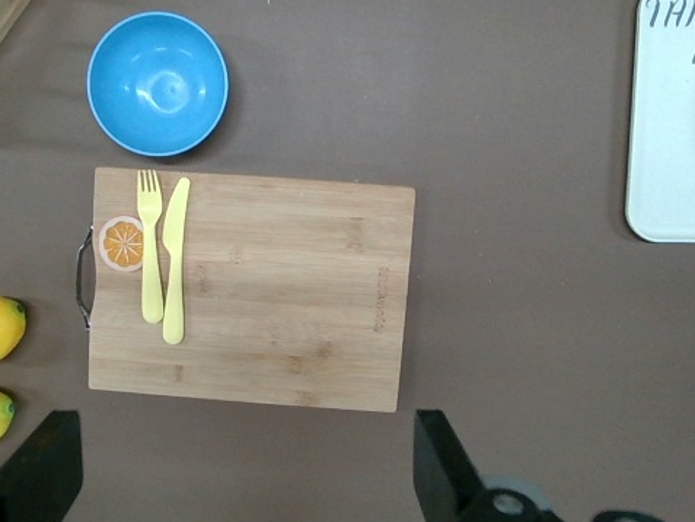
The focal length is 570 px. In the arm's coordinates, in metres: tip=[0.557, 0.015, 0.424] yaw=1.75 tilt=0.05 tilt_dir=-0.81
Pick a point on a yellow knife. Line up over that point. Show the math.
Yellow knife: at (175, 252)
Spot straight below the gripper: (292, 222)
Offset right in the picture ≈ -0.121 m
Offset up in the picture ≈ -0.029 m
Picture right, in the arm's axes = (cos(yaw), sin(yaw)) = (cos(1.75), sin(1.75)) = (-0.178, 0.984)
Picture up, in the arm's axes = (-sin(yaw), cos(yaw)) = (-0.984, -0.178)
Move = offset right × picture right + offset up × picture up = -0.121 × (-0.178, 0.984) + (-0.029) × (-0.984, -0.178) = (0.050, -0.114) m
Goal = tip + move = (0.557, 0.015) + (0.050, -0.114) = (0.607, -0.099) m
Distance to move = √(0.050² + (-0.114)²) = 0.124 m
Lined up already (within 0.02 m)? 0.124 ≥ 0.02, so no
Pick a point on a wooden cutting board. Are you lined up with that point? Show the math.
Wooden cutting board: at (280, 290)
Spot straight below the gripper: (292, 222)
Offset right in the picture ≈ -0.015 m
Offset up in the picture ≈ -0.070 m
Picture right, in the arm's axes = (cos(yaw), sin(yaw)) = (cos(1.75), sin(1.75)) = (-0.178, 0.984)
Picture up, in the arm's axes = (-sin(yaw), cos(yaw)) = (-0.984, -0.178)
Move = offset right × picture right + offset up × picture up = -0.015 × (-0.178, 0.984) + (-0.070) × (-0.984, -0.178) = (0.072, -0.002) m
Goal = tip + move = (0.557, 0.015) + (0.072, -0.002) = (0.629, 0.013) m
Distance to move = √(0.072² + (-0.002)²) = 0.072 m
Lined up (within 0.02 m)? 0.072 ≥ 0.02, so no
